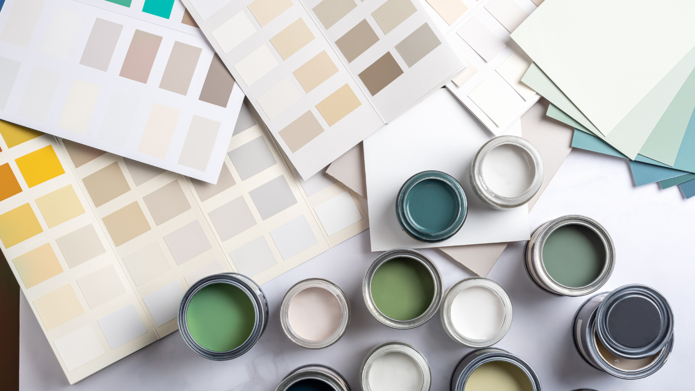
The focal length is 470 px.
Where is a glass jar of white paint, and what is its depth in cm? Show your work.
Position in the image: (507, 172)
Endpoints: (480, 199), (532, 145)
Span in the image = sqrt((532 - 480)**2 + (199 - 145)**2) = 75 px
Physical span ~ 6.0 cm
Distance = focal length * physical span / span in the image = 470 * 6.0 / 75 = 37.6 cm
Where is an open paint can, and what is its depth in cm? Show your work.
Position in the image: (625, 331)
Endpoints: (572, 335), (673, 328)
Span in the image = sqrt((673 - 572)**2 + (335 - 328)**2) = 101 px
Physical span ~ 7.7 cm
Distance = focal length * physical span / span in the image = 470 * 7.7 / 101 = 35.8 cm
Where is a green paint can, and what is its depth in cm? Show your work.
Position in the image: (570, 256)
Endpoints: (525, 260), (614, 251)
Span in the image = sqrt((614 - 525)**2 + (260 - 251)**2) = 89 px
Physical span ~ 7.2 cm
Distance = focal length * physical span / span in the image = 470 * 7.2 / 89 = 38.0 cm
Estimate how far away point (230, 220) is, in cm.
39.5
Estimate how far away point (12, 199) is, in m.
0.39
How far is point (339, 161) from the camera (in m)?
0.40
